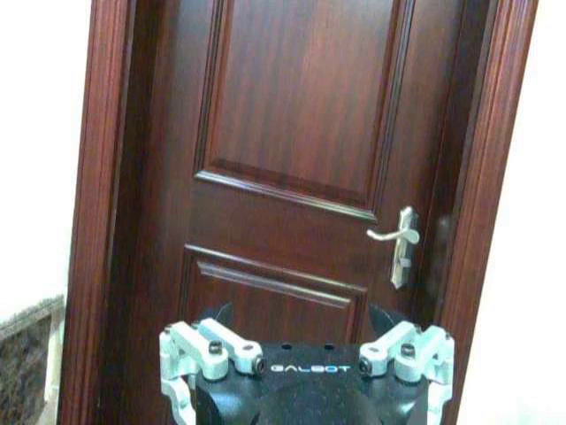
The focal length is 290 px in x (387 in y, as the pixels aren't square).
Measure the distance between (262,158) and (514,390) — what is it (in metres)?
0.660

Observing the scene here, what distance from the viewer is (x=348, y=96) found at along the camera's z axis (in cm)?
66.7

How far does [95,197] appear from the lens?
1.901 feet

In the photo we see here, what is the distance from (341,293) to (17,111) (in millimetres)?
760

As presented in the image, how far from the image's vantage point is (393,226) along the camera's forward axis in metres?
0.682

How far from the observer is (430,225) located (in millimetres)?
661

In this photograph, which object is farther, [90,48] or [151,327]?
[151,327]

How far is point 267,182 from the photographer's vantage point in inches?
26.85

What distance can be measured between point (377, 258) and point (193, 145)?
48.0cm

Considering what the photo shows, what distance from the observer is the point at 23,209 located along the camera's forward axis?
58.5cm

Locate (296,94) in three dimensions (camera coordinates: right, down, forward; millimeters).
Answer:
(22, -213, 669)

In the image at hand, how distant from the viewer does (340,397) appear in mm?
113

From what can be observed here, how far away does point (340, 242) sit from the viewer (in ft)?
2.250

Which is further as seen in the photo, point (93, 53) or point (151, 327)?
point (151, 327)

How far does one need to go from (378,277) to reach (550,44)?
48.4 centimetres

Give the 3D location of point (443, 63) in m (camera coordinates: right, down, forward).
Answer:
(0.357, -0.263, 0.656)

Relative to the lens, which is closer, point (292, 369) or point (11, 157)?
point (292, 369)

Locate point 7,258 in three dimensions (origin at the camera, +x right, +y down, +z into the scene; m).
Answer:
(-0.577, 0.066, 0.589)

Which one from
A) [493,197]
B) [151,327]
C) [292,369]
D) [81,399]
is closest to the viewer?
[292,369]

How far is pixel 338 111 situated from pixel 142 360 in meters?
0.663

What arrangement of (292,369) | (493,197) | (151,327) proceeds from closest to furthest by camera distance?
(292,369)
(493,197)
(151,327)

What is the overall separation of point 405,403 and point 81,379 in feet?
2.342

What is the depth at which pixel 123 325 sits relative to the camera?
0.675m
